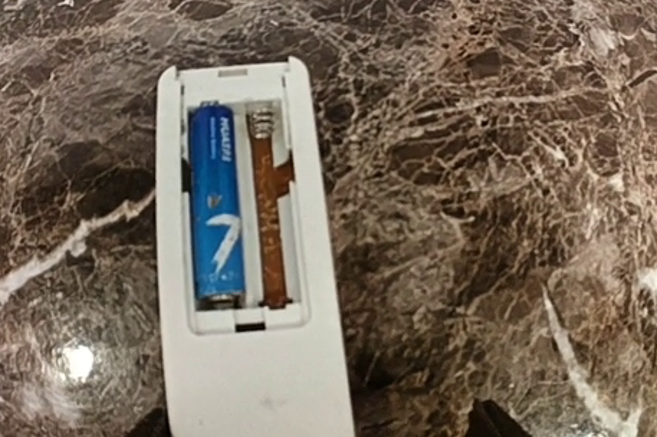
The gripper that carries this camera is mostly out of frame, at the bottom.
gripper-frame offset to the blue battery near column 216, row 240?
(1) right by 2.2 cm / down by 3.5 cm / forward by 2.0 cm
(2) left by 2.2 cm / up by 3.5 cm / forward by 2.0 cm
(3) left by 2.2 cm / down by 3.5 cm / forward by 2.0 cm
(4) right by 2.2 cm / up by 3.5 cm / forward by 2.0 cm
2
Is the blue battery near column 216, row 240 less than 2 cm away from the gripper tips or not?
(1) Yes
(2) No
2
